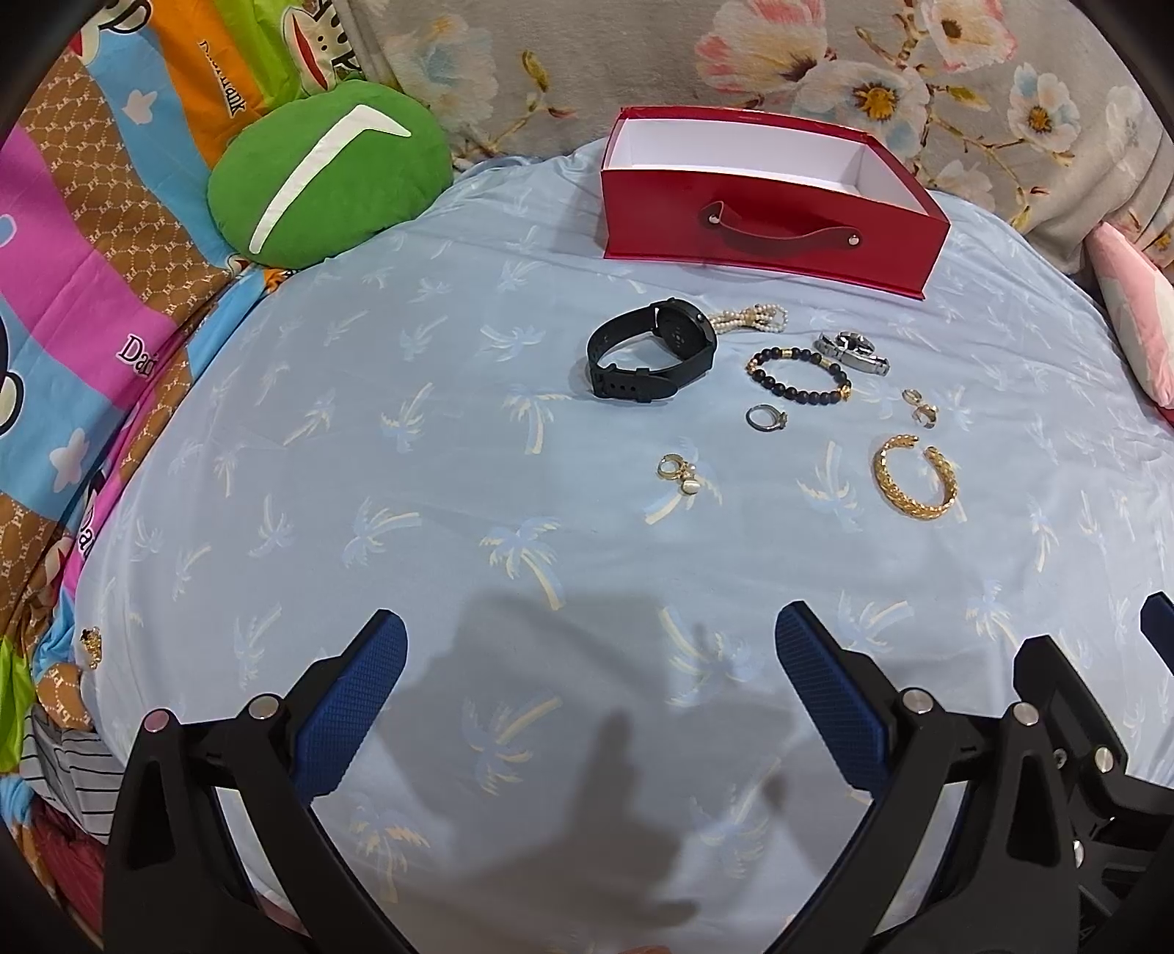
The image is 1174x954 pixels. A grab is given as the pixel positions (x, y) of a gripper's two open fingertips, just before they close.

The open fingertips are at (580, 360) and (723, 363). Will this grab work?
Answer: Yes

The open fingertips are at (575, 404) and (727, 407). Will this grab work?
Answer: No

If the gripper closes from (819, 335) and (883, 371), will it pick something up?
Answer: No

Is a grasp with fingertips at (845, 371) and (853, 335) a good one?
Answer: Yes

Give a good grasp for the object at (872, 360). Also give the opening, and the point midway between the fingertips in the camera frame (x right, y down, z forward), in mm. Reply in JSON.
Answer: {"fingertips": [[838, 329], [867, 381]], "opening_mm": 58, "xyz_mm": [194, -90, 281]}

